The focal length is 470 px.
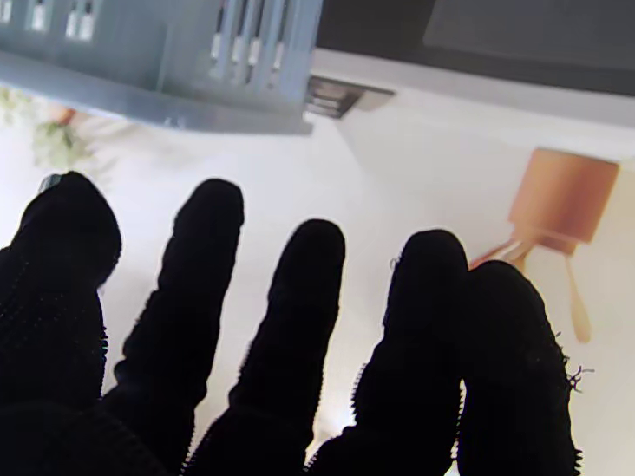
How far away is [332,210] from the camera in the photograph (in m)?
0.580

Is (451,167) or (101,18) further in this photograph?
(451,167)

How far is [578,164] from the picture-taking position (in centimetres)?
48.6

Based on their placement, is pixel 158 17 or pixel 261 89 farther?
pixel 261 89

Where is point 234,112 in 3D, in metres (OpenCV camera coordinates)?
(-0.039, -0.058, 0.216)

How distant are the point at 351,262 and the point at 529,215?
183 millimetres

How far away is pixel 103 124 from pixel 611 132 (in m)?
0.660

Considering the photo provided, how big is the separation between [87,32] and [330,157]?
16.68 inches

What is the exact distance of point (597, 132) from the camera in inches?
18.81

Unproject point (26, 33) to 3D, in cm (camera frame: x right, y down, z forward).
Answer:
(-11.4, -8.1, 16.7)

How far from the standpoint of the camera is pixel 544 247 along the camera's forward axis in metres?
0.500

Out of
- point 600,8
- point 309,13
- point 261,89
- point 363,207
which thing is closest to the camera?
point 261,89

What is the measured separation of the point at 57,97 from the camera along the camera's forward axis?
0.162 meters

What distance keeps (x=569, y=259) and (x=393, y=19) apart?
0.302 metres

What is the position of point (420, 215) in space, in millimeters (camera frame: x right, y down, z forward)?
(106, -25, 544)

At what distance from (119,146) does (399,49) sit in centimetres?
44.3

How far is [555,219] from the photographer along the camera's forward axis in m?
0.496

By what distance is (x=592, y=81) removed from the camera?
47.6 cm

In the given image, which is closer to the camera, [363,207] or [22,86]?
[22,86]

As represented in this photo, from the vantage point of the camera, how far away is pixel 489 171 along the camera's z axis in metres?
0.520

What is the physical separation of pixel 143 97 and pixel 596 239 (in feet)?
1.460

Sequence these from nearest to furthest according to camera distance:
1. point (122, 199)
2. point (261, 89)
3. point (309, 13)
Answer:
point (261, 89) → point (309, 13) → point (122, 199)

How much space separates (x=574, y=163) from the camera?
488 mm
